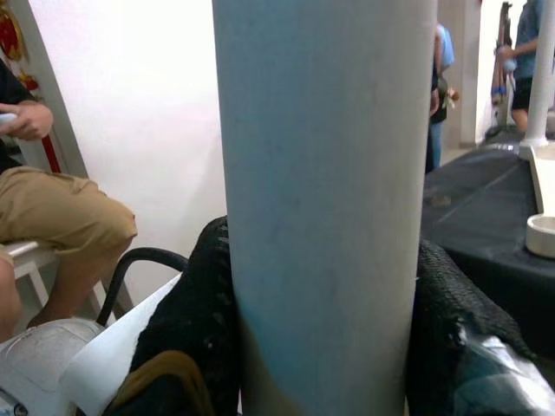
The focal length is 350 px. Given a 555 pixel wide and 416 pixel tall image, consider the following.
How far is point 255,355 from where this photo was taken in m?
0.063

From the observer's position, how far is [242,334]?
6.4 cm

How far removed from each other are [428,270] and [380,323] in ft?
0.055

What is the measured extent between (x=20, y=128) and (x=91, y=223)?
27.3 cm

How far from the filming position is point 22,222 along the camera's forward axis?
0.901 meters

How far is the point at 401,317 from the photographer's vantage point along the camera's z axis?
0.200ft

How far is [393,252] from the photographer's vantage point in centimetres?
5.6

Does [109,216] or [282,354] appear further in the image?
[109,216]

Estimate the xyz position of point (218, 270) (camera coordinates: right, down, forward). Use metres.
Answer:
(-0.011, 0.013, 0.067)

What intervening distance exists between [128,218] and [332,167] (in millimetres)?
1009

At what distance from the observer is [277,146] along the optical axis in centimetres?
5.3

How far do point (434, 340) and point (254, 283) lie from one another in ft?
0.105

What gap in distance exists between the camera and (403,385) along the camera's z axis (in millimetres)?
66

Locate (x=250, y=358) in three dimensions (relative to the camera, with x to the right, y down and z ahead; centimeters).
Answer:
(-0.5, 2.8, 6.4)

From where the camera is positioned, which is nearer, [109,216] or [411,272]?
[411,272]

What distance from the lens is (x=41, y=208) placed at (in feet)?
2.975

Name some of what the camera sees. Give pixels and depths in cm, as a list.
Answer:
- leg [325, 199]: 5.3 cm
